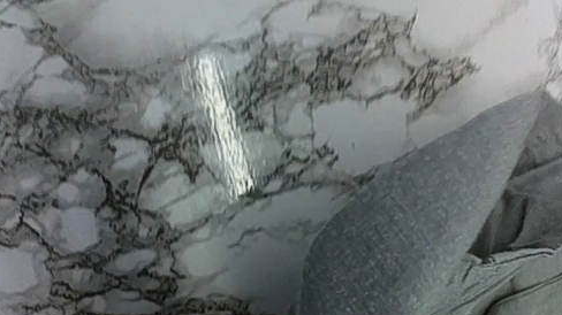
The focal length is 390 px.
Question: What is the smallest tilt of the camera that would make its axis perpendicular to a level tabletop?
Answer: 14°

